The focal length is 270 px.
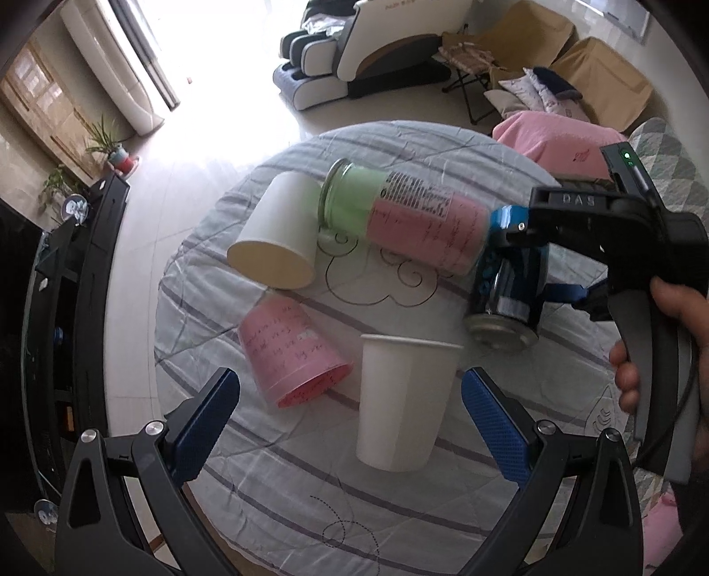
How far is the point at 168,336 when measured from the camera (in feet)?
0.76

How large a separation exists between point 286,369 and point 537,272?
19.3cm

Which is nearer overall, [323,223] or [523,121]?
[323,223]

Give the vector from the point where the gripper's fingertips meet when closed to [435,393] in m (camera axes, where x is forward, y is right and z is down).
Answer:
(0.023, 0.054, 0.028)

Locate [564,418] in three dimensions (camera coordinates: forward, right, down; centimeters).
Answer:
(17.5, 20.3, 11.8)

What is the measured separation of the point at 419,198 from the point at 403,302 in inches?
3.43

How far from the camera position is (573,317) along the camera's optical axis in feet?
0.67

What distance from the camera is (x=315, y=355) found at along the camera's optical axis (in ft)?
0.55

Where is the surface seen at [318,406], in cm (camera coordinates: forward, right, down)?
(20.4, -2.4, 9.1)

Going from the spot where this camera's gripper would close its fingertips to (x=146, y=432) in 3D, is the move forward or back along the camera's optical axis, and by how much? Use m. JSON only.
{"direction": "back", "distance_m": 0.071}

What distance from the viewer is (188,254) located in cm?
25.8

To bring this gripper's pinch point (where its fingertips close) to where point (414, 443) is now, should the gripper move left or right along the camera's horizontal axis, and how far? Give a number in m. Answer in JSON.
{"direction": "right", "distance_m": 0.042}

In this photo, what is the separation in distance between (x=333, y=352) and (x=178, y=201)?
1.46m

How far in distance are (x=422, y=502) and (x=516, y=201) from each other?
311 millimetres

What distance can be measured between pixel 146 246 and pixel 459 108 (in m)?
1.96

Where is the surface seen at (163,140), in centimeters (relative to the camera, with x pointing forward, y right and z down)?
(145.7, -138.8, -113.4)

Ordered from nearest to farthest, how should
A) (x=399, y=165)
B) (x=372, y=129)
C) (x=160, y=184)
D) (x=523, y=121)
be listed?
(x=399, y=165) < (x=372, y=129) < (x=523, y=121) < (x=160, y=184)

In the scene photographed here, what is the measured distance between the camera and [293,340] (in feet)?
0.56

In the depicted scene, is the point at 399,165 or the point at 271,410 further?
the point at 399,165

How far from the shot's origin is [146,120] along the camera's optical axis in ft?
4.67

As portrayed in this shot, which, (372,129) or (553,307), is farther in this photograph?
(372,129)

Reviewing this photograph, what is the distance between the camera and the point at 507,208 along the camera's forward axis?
0.20m

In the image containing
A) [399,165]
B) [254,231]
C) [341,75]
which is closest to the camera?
[254,231]

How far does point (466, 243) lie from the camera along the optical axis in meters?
0.18

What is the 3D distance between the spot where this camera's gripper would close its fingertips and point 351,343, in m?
0.09

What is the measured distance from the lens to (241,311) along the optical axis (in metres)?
0.23

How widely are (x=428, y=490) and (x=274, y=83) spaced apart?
207.8 cm
